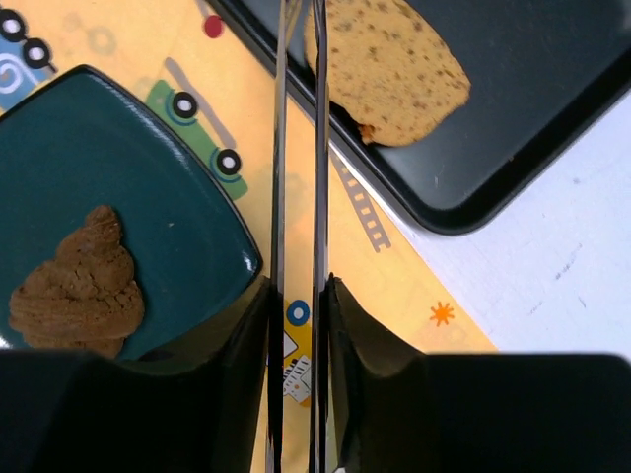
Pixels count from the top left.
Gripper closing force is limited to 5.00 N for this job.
Please report the distance between the lens and the spot at (x=607, y=82).
=> 26.7 centimeters.
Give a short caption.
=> Gripper above a tray and plate
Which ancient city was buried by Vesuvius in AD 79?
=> Pompeii was buried when Mount Vesuvius erupted in AD 79.
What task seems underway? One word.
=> Transferring
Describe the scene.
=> A gripper with two thin metallic fingers reaches over a table partly covered by a yellow mat with cartoon vehicles. A flat tan piece of what looks like food sits in a black tray at the top. A lumpy brown item rests on a dark green plate or tray at the left.
How far does the camera sit from the flat tan slice near (x=389, y=64)?
=> 24.2 centimeters.
How much distance separates the camera from the spot at (x=104, y=44)?
=> 24.8 centimeters.
Figure out the depth difference between the spot at (x=20, y=85) and the closer spot at (x=265, y=344)
=> 11.6 centimeters.
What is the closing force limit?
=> 5.00 N
